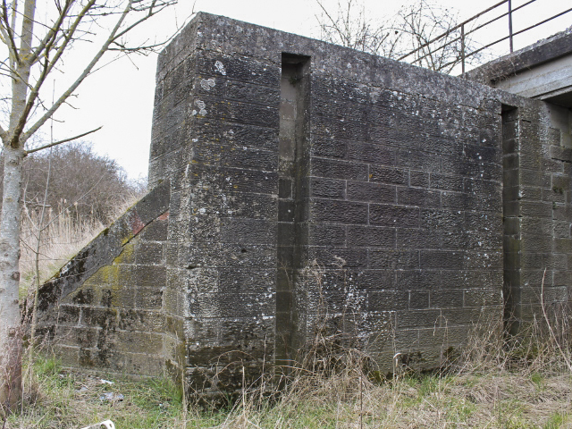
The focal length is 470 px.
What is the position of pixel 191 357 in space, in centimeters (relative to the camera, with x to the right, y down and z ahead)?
(-69, 105, 346)

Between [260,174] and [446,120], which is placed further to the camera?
[446,120]

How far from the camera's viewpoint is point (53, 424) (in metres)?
3.07

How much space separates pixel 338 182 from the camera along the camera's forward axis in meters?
4.10

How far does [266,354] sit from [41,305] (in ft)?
6.60

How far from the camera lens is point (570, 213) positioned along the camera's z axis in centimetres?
562

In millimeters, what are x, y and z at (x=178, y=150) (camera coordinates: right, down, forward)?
(-888, -527, 3874)

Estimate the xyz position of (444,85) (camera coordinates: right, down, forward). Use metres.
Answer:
(1.59, -1.30, 4.79)

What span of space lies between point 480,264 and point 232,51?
10.4 ft

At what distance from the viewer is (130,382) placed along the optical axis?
3.87m

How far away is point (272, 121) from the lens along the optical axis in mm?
3916

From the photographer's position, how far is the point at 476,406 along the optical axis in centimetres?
369

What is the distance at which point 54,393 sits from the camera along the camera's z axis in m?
3.43

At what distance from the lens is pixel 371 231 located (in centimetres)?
424

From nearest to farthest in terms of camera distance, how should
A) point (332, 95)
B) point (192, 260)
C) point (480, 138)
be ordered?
point (192, 260) → point (332, 95) → point (480, 138)

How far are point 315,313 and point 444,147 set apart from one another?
216cm

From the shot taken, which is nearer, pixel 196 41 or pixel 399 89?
pixel 196 41

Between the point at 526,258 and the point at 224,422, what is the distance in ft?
12.2

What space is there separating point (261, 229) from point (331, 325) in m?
1.01

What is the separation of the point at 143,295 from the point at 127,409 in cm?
93

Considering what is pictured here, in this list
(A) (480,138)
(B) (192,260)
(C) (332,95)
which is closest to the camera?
(B) (192,260)

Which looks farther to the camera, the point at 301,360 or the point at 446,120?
the point at 446,120

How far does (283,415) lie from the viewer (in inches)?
133
